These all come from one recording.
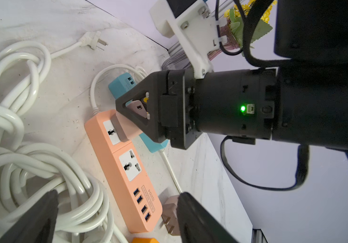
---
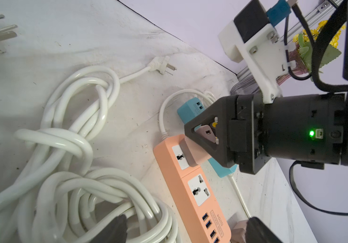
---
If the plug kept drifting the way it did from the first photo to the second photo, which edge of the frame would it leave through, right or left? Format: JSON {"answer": "right"}
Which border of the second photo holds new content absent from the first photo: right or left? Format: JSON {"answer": "left"}
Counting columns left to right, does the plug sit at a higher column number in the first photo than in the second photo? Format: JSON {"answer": "no"}
